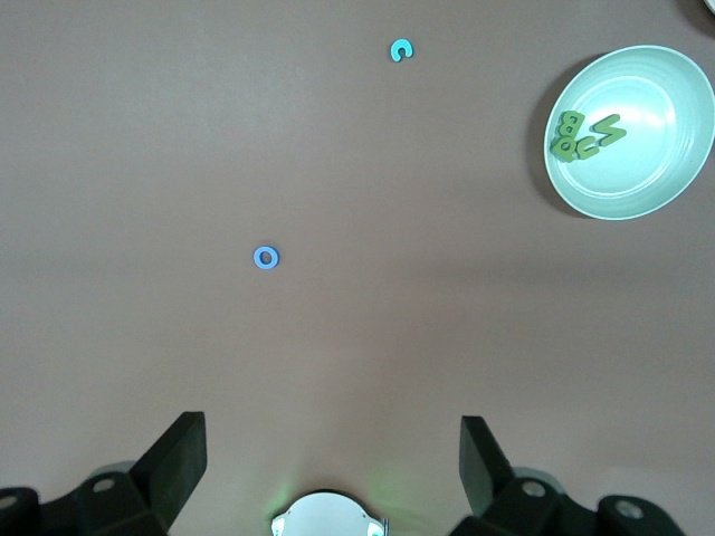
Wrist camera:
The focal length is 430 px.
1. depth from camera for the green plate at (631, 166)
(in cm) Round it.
54 cm.
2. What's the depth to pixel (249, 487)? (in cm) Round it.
The depth is 72 cm.
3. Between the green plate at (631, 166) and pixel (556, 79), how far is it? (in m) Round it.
I'd say 0.15 m.
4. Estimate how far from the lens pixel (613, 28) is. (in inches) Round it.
Somewhere near 20 in.
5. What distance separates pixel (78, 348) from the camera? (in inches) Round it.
Around 25 in.
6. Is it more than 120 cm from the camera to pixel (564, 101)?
no
